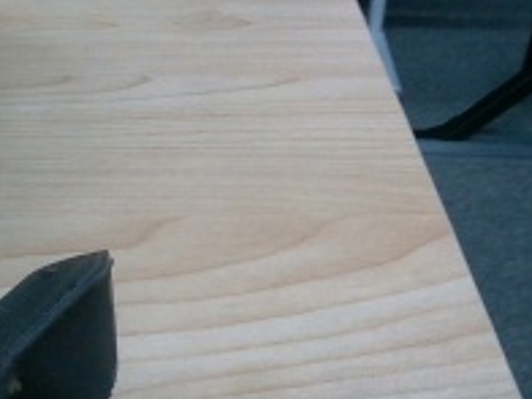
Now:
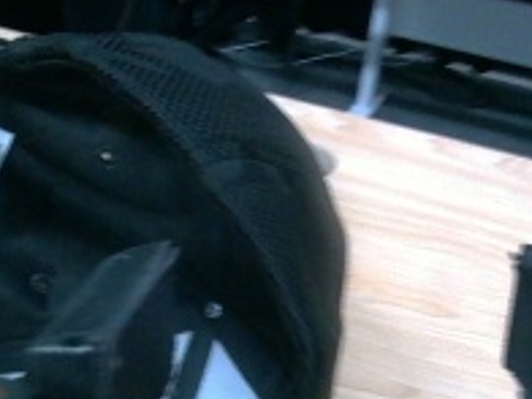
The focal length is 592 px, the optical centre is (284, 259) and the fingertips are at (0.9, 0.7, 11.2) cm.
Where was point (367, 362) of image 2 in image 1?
[17, 69]
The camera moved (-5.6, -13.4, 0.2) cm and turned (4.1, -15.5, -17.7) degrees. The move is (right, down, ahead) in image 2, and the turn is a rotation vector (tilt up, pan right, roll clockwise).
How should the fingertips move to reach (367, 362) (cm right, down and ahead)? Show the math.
In image 1: (17, 69)
Lens distortion: small
With the camera's turn undone = (17, 69) rotated by (-4.1, 15.5, 17.7) degrees = (250, 83)
Disparity in y = 83 - 362 = -279 px
Pixels from centre = 83 - 259 = -176 px
Depth = (focal length * move down - pixels from centre * move ahead) / disparity = (592 * (-13.4) - (-176) * 0.2) / (-279) = (-7932.8 - (-35.2)) / (-279) = -7897.6 / (-279) = 28.3 cm
Right of the camera = (x - centre x) * depth / focal length = (367 - 284) * 28.3 / 592 = 4.0 cm
Down from the camera = (y - centre y) * depth / focal length = (362 - 259) * 28.3 / 592 = 4.9 cm
Offset = (right, down, depth) - fingertips = (4.0, 4.9, 28.3) - (0.9, 0.7, 11.2) = (3.1, 4.2, 17.1) cm
Is that point where the fingertips would close? no
